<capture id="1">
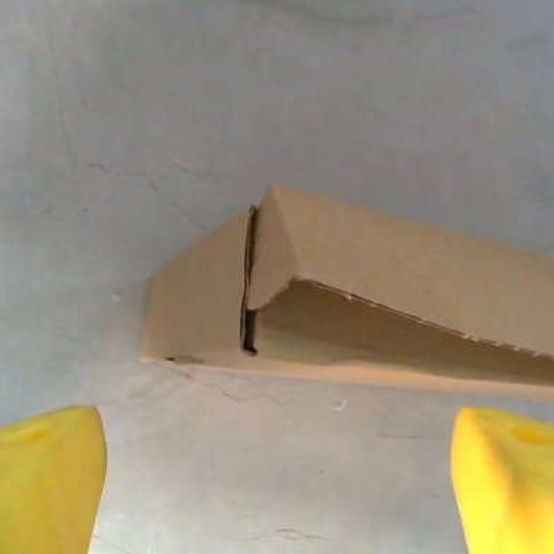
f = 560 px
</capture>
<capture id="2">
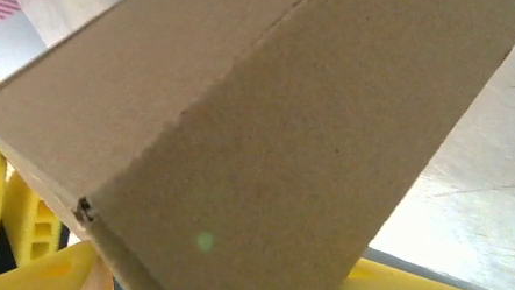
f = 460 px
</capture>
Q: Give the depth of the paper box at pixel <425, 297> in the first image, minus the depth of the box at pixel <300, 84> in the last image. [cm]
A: 7.7 cm
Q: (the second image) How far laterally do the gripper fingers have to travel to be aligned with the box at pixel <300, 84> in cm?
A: 1.5 cm to the right
